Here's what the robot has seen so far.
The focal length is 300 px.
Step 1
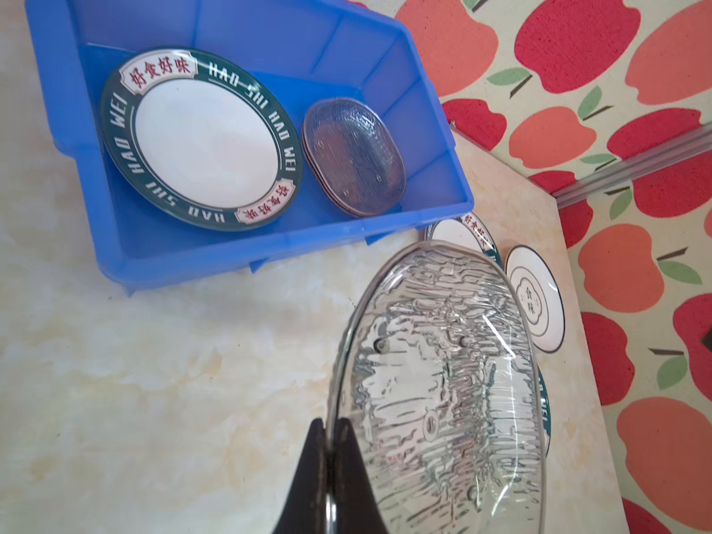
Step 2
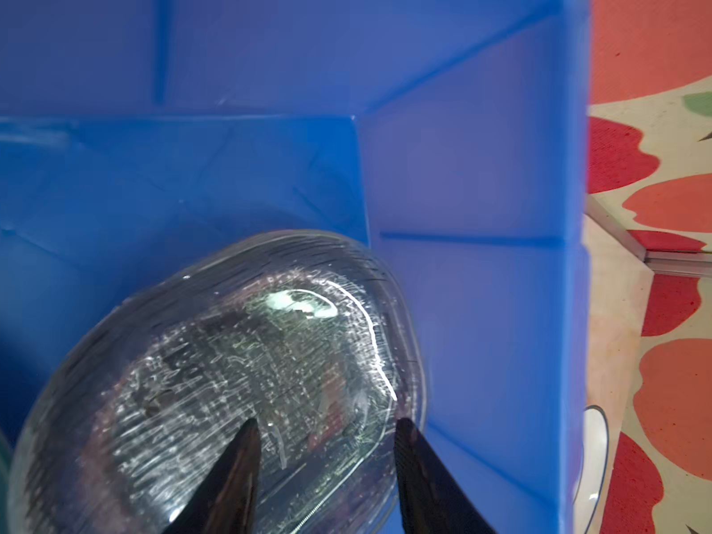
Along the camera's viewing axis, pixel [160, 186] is 107 mm out.
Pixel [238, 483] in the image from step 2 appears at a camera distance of 69 mm.
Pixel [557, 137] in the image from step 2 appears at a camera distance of 89 mm.
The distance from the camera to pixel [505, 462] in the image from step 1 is 163 mm.
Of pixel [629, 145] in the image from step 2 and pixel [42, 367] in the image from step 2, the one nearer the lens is pixel [42, 367] in the image from step 2.
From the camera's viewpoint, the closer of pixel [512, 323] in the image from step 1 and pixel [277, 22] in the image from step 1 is pixel [512, 323] in the image from step 1.
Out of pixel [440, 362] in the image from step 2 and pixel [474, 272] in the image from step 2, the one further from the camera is pixel [440, 362] in the image from step 2.
